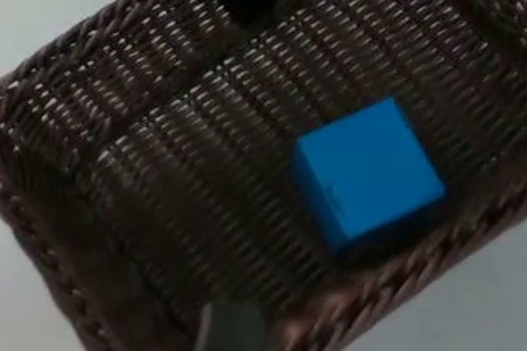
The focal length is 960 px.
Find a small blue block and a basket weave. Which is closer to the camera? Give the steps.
Small blue block: at (364, 172), depth ≈ 45.7 cm
Basket weave: at (130, 150), depth ≈ 54.0 cm
Depths: 45.7 < 54.0
Closer to the camera: small blue block
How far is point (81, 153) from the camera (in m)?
0.530
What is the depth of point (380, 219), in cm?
44.5
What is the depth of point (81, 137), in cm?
52.6
